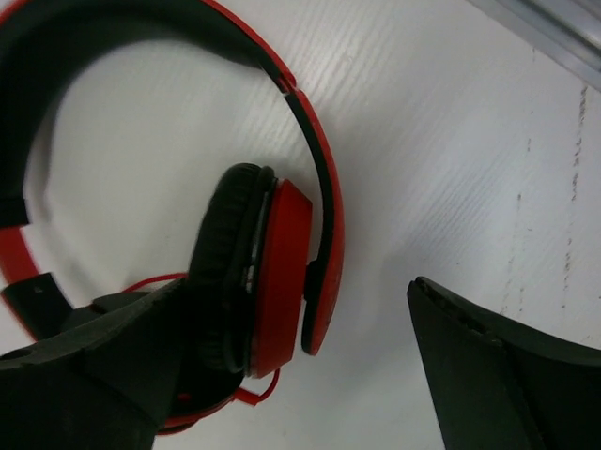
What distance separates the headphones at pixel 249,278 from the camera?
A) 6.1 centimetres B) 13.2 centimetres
B
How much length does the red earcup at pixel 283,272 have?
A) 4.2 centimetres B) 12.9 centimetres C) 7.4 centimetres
C
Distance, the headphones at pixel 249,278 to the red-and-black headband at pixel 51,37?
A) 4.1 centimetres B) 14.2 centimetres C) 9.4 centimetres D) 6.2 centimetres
B
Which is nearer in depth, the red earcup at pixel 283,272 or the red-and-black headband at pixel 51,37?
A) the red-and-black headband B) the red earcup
B
